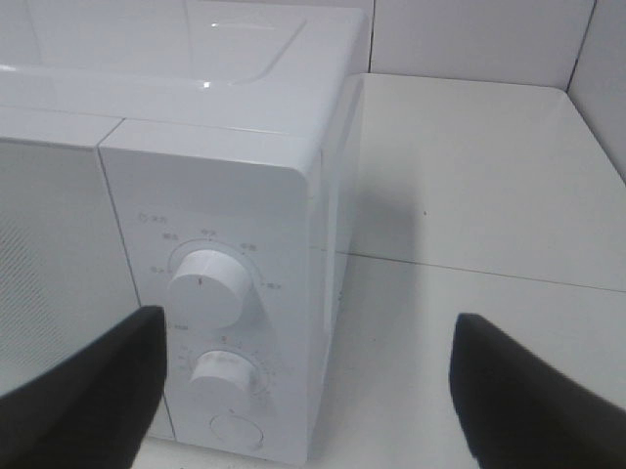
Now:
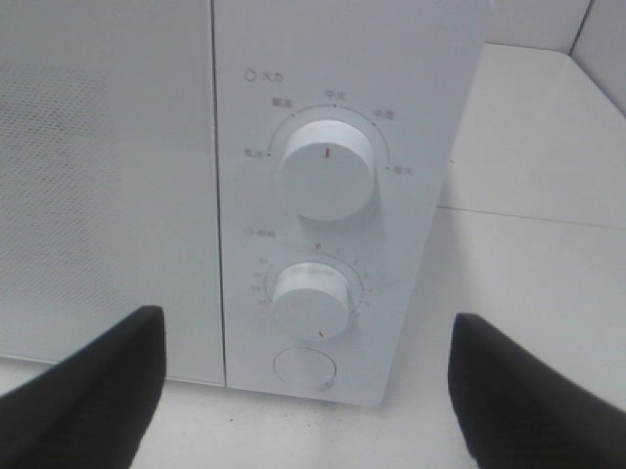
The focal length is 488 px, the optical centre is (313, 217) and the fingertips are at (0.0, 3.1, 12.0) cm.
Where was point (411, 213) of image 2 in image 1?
[291, 318]
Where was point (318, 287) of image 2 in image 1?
[220, 375]
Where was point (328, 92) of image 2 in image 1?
[202, 230]
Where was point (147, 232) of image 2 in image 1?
[94, 320]
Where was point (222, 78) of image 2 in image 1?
[123, 219]
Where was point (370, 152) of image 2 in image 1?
[240, 276]
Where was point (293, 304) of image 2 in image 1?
[204, 388]
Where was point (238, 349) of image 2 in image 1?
[179, 413]
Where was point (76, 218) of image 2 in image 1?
[45, 309]
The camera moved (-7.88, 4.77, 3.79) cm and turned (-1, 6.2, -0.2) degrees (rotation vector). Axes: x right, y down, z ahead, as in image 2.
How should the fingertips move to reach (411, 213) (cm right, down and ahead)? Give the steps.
Match in image 1: (291, 318)
Lens distortion: small
Corrected for the turn = (291, 318) rotated by (1, -6.2, 0.2) degrees = (237, 310)
Shift in x = 237 − 411 = -174 px
Pixels from centre = 237 − 313 = -76 px
Depth = (focal length × move right − pixels from centre × move ahead) / shift = (488 × (-7.88) − (-76) × 3.79) / (-174) = (-3845.44 − (-288.04)) / (-174) = -3557.4 / (-174) = 20.4 cm
Right of the camera = (x − centre x) × depth / focal length = (411 − 313) × 20.4 / 488 = 4.1 cm
Down from the camera = (y − centre y) × depth / focal length = (213 − 217) × 20.4 / 488 = -0.2 cm
From the fingertips = (right, down, depth) − fingertips = (4.1, -0.2, 20.4) − (0.0, 3.1, 12.0) = (4.1, -3.3, 8.4) cm
Would the fingertips close on that exact spot? no
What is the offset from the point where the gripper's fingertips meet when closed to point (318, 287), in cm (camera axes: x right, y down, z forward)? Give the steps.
Match in image 1: (220, 375)
Lens distortion: small
Corrected for the turn = (220, 375) rotated by (1, -6.2, 0.2) degrees = (164, 369)
Shift in x = 164 − 318 = -154 px
Pixels from centre = 164 − 313 = -149 px
Depth = (focal length × move right − pixels from centre × move ahead) / shift = (488 × (-7.88) − (-149) × 3.79) / (-154) = (-3845.44 − (-564.71)) / (-154) = -3280.73 / (-154) = 21.3 cm
Right of the camera = (x − centre x) × depth / focal length = (318 − 313) × 21.3 / 488 = 0.2 cm
Down from the camera = (y − centre y) × depth / focal length = (287 − 217) × 21.3 / 488 = 3.1 cm
From the fingertips = (right, down, depth) − fingertips = (0.2, 3.1, 21.3) − (0.0, 3.1, 12.0) = (0.2, 0.0, 9.3) cm
Would the fingertips close on that exact spot? no
